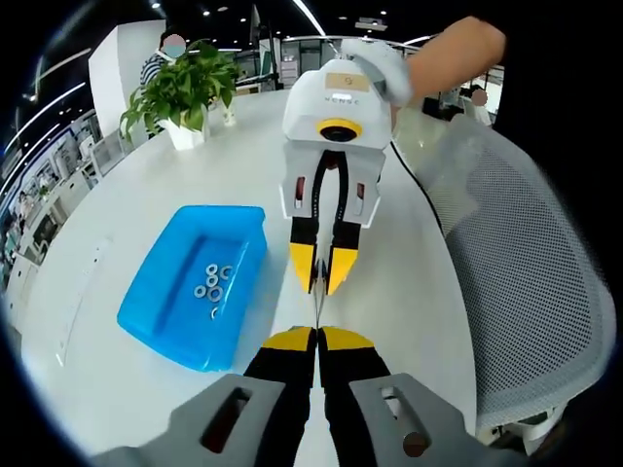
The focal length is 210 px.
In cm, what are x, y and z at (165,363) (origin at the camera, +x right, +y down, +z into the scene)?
(-15.2, 13.1, 13.5)

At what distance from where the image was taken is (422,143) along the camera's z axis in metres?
2.60

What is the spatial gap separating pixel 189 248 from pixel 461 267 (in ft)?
1.21

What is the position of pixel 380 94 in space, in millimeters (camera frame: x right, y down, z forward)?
(41, -89, 105)

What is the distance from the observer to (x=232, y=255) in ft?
0.76

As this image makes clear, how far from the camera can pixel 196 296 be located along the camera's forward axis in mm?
189

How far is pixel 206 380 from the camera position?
0.433 ft

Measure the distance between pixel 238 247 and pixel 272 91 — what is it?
1605 mm

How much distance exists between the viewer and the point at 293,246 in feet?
0.56

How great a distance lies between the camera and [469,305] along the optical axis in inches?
7.65

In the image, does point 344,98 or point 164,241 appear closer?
point 344,98

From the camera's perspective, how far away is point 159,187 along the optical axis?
0.37 m

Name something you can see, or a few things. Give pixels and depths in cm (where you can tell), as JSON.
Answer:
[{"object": "grey mesh chair", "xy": [516, 264]}, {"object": "tweezers", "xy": [318, 303], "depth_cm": 19.2}]

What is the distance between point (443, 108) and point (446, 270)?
216.92 inches

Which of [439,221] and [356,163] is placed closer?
[356,163]

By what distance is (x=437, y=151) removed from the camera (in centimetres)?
32.4

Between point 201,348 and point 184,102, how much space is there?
0.57 metres

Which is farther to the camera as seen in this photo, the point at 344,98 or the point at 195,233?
the point at 195,233
